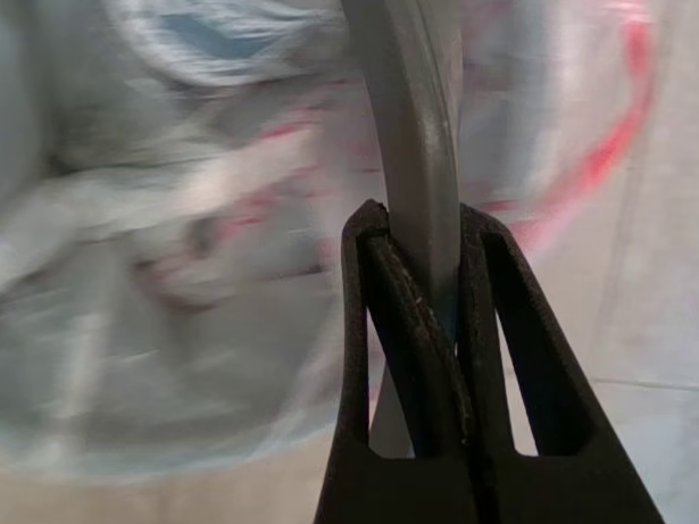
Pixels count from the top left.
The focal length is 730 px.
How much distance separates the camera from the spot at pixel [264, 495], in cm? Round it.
56

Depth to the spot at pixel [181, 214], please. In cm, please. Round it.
27

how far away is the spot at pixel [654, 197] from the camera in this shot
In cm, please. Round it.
51

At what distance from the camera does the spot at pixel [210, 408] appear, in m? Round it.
0.24

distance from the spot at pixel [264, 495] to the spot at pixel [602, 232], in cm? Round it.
32

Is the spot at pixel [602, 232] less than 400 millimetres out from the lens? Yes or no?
No.

